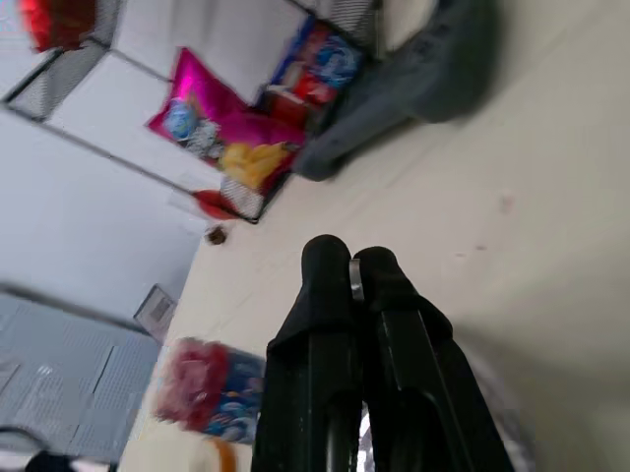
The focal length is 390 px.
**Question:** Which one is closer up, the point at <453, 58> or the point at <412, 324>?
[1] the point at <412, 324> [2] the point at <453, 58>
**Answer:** 1

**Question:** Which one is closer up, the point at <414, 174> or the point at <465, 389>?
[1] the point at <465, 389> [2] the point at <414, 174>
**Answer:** 1

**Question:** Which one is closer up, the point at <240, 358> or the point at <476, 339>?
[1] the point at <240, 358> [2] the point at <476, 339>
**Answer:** 2

